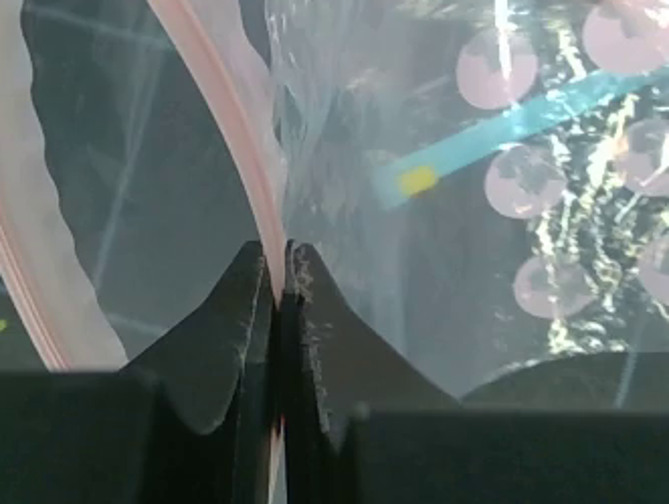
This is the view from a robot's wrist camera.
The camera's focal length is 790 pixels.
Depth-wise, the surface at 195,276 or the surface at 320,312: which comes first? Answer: surface at 320,312
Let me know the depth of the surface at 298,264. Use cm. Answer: 12.6
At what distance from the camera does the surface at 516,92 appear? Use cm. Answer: 32.2
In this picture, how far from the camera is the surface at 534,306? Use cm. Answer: 33.2
